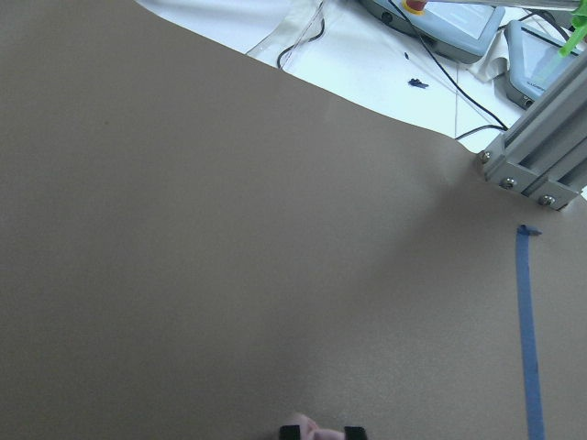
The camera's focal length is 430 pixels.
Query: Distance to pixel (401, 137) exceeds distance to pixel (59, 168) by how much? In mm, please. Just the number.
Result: 70
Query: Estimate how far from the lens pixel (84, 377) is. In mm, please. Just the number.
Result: 214
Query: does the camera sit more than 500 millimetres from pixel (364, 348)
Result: no
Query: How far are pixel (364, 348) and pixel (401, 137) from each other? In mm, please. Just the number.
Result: 161
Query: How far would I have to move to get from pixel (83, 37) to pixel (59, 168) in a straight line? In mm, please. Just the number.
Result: 103
